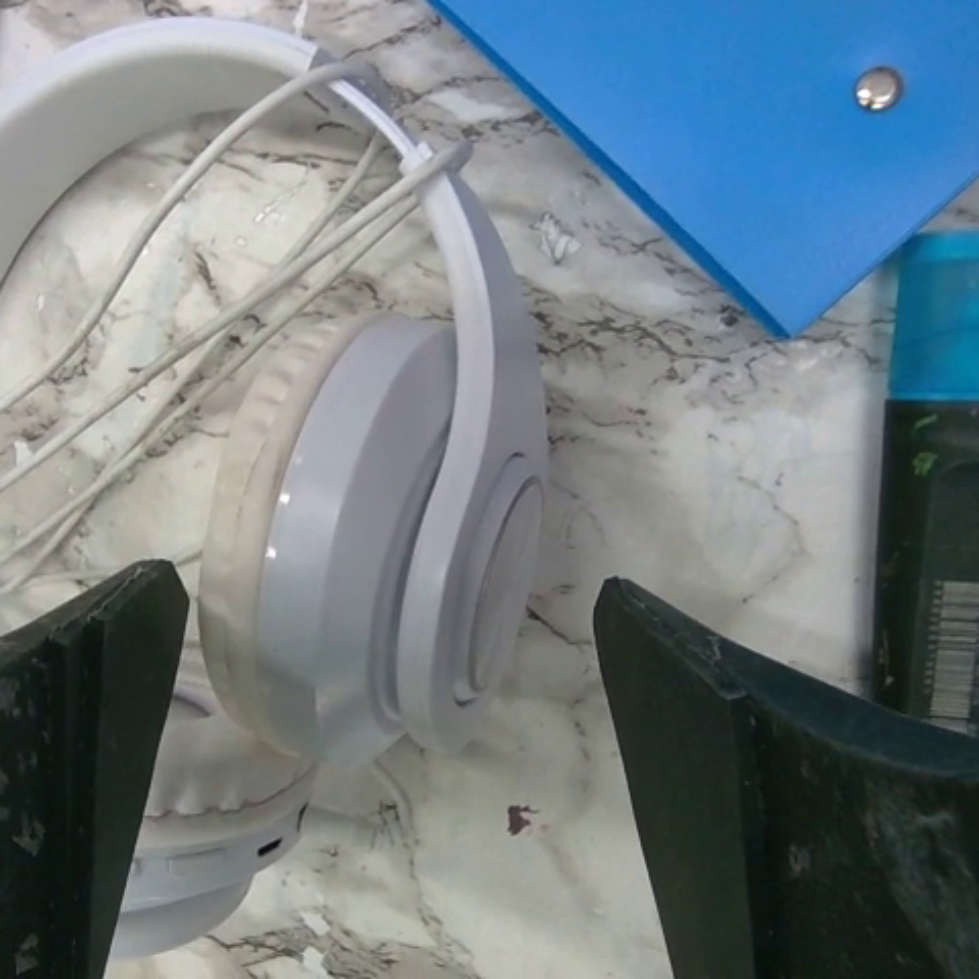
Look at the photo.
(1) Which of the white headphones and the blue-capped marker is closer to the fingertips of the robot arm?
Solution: The white headphones
